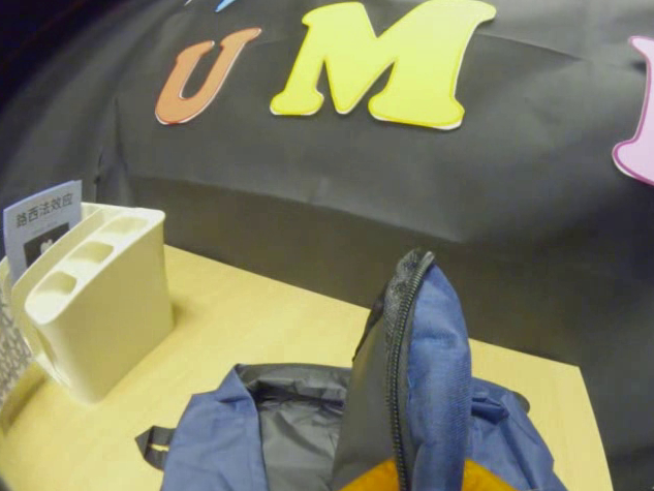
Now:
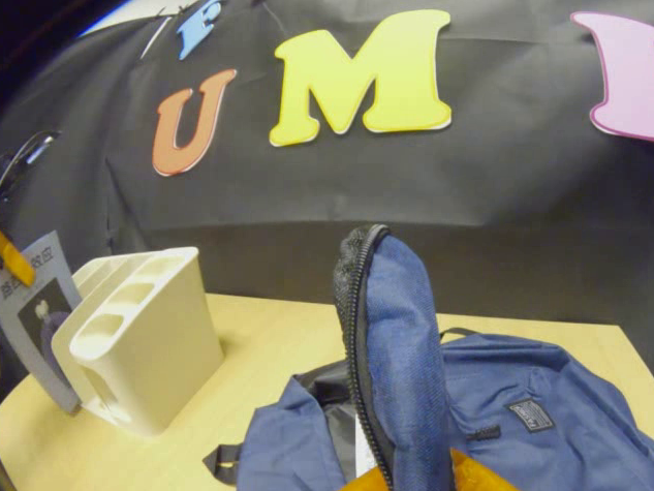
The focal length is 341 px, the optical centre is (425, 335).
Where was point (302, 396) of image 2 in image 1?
[239, 391]
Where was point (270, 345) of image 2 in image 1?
[223, 322]
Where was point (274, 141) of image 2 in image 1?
[274, 108]
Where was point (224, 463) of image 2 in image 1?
[155, 446]
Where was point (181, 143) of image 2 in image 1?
[186, 94]
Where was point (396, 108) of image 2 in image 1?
[407, 97]
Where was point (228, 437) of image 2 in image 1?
[163, 419]
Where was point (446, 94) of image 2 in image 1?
[464, 94]
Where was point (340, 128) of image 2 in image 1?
[343, 108]
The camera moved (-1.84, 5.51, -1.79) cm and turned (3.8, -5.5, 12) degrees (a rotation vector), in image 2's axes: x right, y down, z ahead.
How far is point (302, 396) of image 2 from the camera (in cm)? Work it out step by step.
Same point in image 1: (239, 391)
Lens distortion: too large to triangulate
Estimated depth ≈ 32.8 cm
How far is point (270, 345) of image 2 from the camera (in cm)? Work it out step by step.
Same point in image 1: (223, 322)
Lens distortion: too large to triangulate
Estimated depth ≈ 49.7 cm
